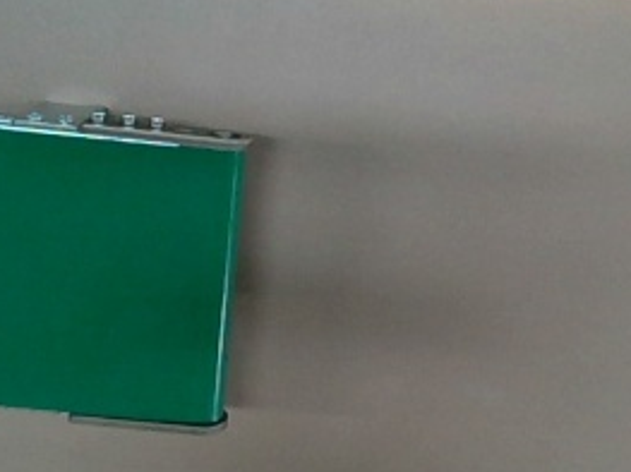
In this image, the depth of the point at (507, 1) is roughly 20 inches.
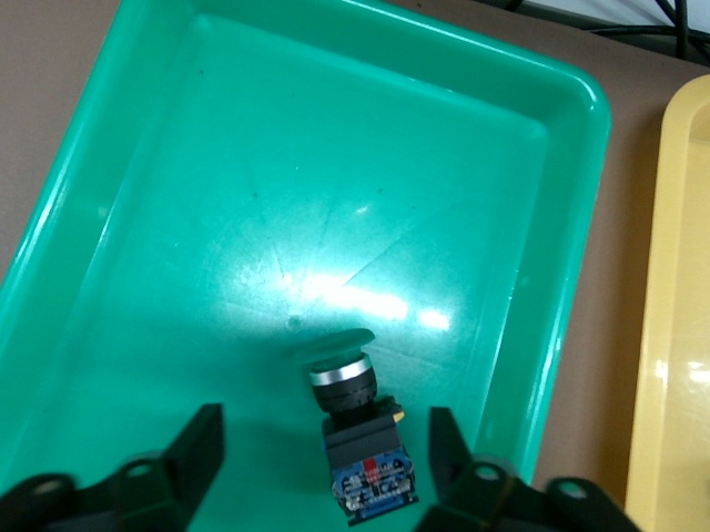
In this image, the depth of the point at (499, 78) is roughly 9 inches.
